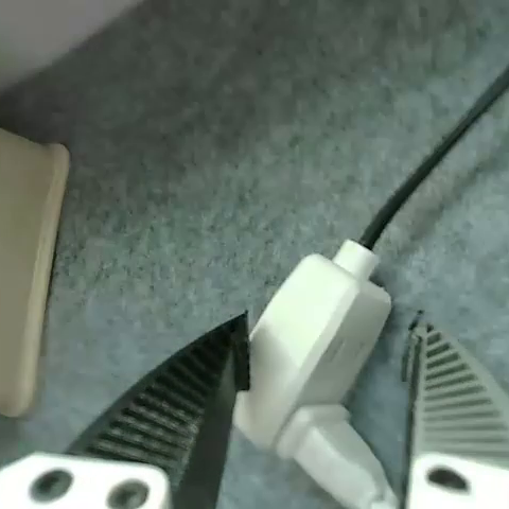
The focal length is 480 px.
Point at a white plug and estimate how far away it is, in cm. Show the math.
Location: (316, 333)
Endpoints: (310, 255), (315, 479)
Size in pixels = √((315 − 310)² + (479 − 255)²) = 224 px
Physical size ≈ 5.6 cm
Distance = focal length × physical size ÷ size in pixels = 480 × 5.6 ÷ 224 = 12.0 cm
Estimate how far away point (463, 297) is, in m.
0.123
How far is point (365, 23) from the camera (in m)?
0.160
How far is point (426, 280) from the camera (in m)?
0.130
